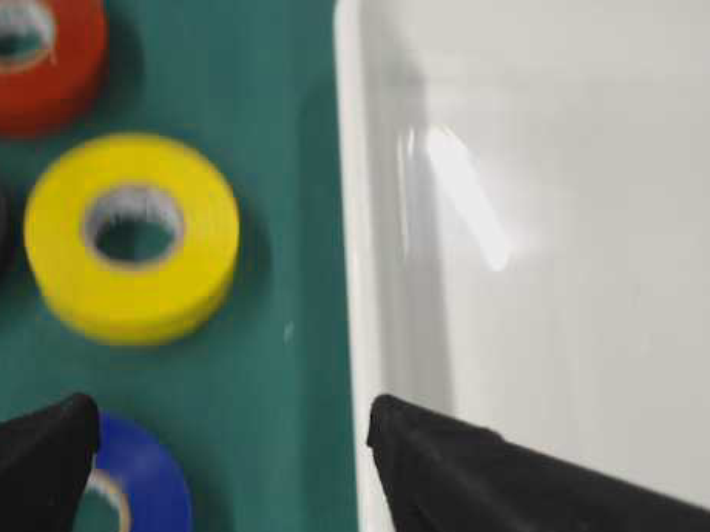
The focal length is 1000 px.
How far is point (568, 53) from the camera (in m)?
0.40
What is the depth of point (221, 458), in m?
0.33
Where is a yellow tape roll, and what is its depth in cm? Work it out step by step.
Position in the image: (125, 176)
Edge pixels: (25, 239), (238, 239)
Apparent size = 238 - 25 = 213 px
Actual size ≈ 7.3 cm
Depth = focal length * actual size / apparent size = 1000 * 7.3 / 213 = 34.3 cm
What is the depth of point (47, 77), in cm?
36.9
